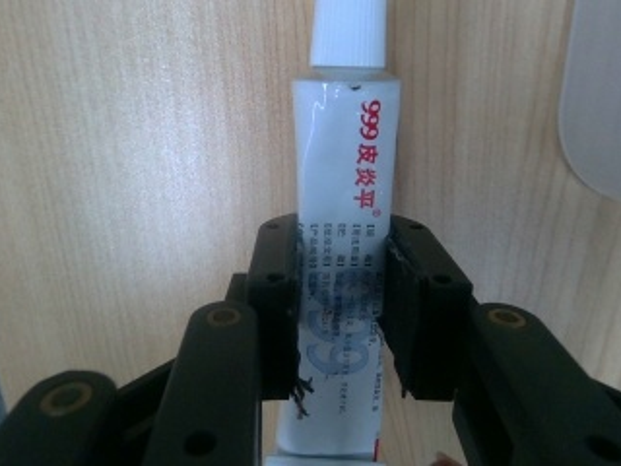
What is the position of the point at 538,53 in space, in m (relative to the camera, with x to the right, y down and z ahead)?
(0.062, -0.049, 0.116)

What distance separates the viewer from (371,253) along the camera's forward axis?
0.310ft

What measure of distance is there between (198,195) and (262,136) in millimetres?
26

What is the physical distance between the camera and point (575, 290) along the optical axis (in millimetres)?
139

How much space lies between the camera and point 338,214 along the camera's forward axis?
92 millimetres

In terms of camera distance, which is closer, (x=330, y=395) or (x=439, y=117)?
(x=330, y=395)

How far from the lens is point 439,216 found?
130mm

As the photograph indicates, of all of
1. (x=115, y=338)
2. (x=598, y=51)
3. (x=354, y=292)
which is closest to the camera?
(x=354, y=292)

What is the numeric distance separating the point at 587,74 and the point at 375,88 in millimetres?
74

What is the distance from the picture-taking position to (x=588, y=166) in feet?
0.413

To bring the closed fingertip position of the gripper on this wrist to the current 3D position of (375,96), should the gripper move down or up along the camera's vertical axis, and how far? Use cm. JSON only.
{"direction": "up", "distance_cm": 3.6}

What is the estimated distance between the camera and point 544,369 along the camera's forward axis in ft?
0.201

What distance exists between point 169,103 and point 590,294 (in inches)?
5.70

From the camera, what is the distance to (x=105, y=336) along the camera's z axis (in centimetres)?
14.1

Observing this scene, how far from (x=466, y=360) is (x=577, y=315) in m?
0.089

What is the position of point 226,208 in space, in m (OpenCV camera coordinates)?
(-0.026, -0.007, 0.128)

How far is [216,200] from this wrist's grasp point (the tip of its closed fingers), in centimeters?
4.1

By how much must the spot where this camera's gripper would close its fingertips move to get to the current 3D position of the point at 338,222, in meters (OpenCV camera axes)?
(0.001, -0.011, -0.020)

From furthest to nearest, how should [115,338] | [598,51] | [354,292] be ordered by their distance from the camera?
[115,338], [598,51], [354,292]

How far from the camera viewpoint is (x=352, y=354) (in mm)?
98

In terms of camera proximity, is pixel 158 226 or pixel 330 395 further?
pixel 158 226

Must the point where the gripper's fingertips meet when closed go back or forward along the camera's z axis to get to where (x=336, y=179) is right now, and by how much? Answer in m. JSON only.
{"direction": "back", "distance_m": 0.023}

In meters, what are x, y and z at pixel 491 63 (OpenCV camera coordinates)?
(0.050, -0.047, 0.117)

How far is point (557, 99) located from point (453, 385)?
0.088 metres

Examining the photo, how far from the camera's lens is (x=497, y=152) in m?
0.125

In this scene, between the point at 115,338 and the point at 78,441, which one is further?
the point at 115,338

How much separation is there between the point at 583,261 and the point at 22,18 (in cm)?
18.0
